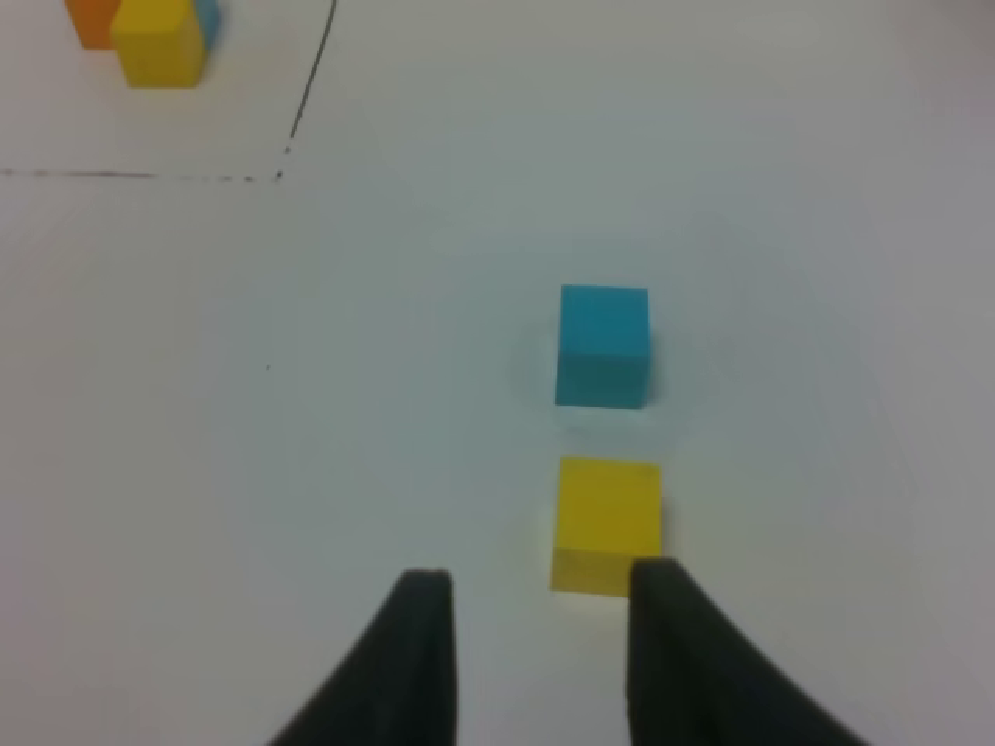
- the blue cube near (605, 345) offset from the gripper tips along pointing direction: 10.9 in.
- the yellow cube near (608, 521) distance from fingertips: 9.4 in.
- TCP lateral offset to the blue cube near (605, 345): 2.0 in right.
